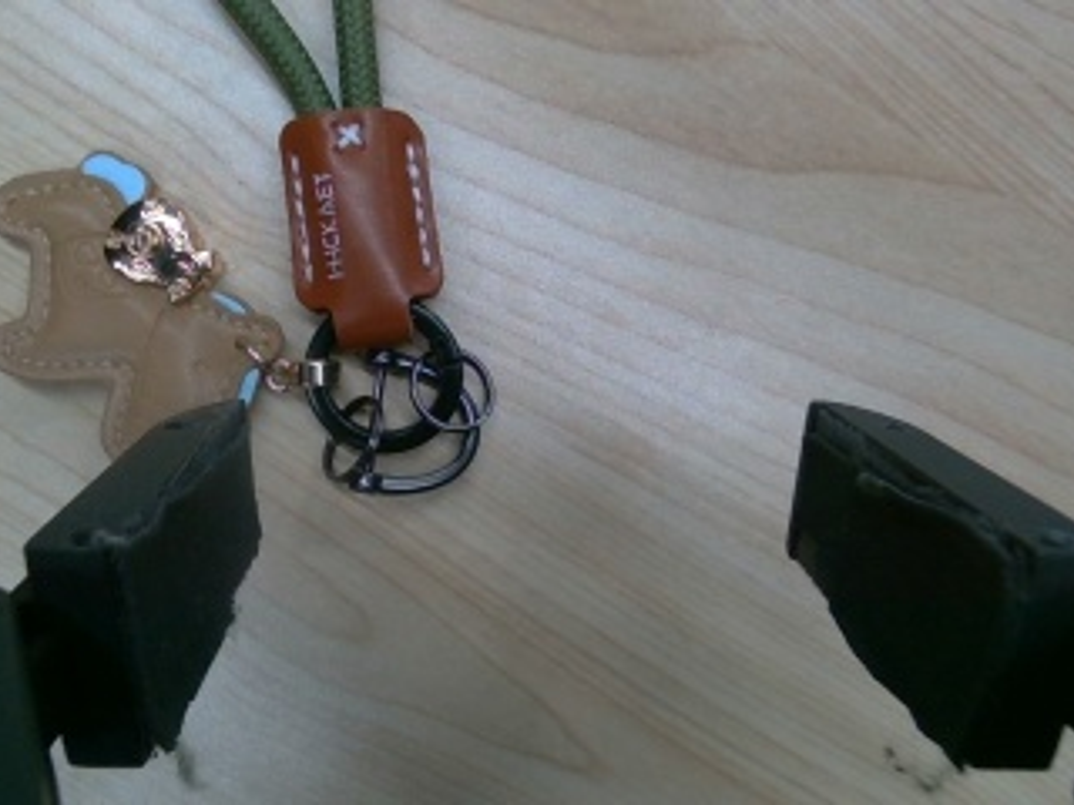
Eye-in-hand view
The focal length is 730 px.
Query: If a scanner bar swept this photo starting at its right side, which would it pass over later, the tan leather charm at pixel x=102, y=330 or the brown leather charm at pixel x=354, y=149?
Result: the tan leather charm
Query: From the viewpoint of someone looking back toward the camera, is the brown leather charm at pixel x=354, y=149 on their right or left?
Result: right
